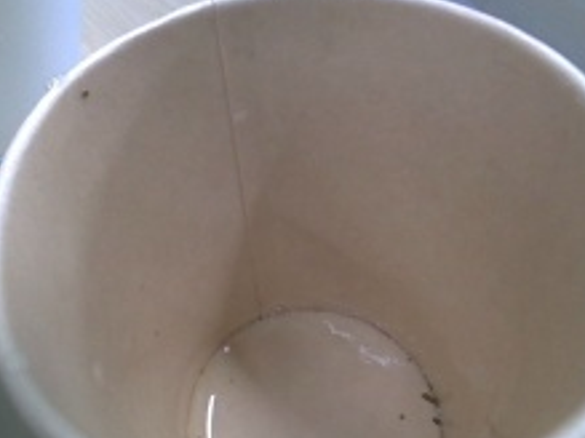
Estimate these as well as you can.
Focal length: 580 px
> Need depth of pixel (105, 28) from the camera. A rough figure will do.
approximately 45 centimetres
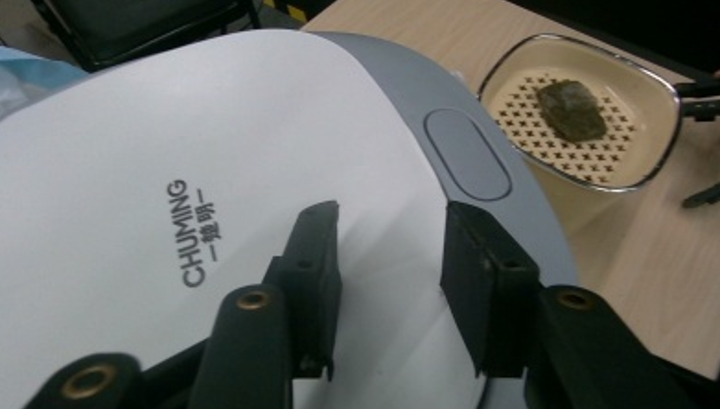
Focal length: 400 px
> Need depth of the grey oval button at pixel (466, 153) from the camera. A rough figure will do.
approximately 14 centimetres
